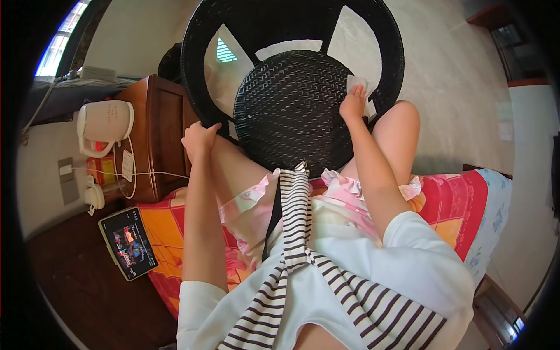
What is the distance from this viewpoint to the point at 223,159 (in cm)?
43.5

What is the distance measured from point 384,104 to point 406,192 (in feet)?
0.812

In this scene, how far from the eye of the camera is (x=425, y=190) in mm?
461

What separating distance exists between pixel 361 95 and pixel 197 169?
0.495m

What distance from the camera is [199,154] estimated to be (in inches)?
14.24

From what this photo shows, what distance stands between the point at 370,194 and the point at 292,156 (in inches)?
11.50

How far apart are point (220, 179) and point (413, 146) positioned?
48.5 centimetres

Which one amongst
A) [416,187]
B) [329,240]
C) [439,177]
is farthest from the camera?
[439,177]

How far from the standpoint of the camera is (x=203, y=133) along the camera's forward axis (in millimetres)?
389

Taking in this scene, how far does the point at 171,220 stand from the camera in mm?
518

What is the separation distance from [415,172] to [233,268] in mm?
1059

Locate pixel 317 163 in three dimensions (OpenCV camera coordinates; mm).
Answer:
(79, -42, 552)

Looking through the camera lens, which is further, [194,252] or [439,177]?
[439,177]

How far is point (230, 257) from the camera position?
532 millimetres

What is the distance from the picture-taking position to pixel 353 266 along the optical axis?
21.1 cm

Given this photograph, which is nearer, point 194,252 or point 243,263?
point 194,252

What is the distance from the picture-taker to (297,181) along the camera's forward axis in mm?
449

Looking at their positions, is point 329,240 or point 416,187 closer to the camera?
point 329,240

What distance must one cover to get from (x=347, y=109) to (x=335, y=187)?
0.679 ft

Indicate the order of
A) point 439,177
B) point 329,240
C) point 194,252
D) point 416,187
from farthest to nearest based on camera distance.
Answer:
point 439,177, point 416,187, point 329,240, point 194,252

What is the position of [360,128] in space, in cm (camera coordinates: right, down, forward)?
(16.6, -11.6, 40.1)

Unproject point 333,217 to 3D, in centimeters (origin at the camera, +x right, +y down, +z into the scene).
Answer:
(8.7, 8.4, 36.4)

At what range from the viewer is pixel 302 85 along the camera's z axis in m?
0.516
